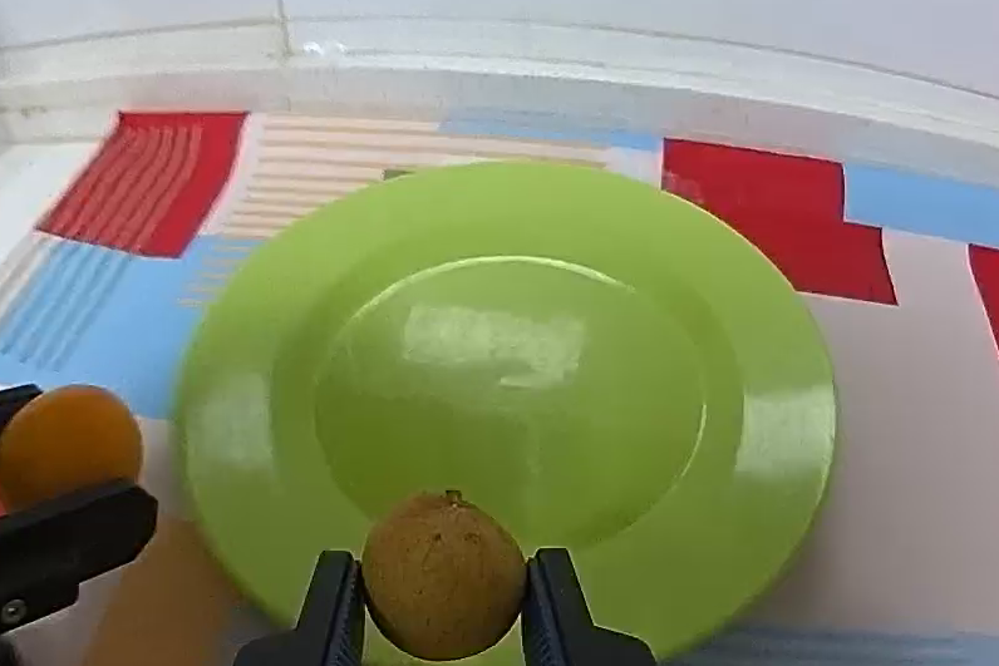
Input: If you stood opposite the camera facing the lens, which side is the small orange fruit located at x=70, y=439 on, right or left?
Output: Right.
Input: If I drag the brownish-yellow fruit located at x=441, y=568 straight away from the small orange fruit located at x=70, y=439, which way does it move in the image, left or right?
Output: Right.
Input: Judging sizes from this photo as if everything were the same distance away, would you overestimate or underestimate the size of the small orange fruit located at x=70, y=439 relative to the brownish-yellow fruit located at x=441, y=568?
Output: Underestimate.
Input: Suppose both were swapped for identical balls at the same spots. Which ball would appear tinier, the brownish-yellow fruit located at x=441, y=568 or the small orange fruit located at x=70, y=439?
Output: The small orange fruit.
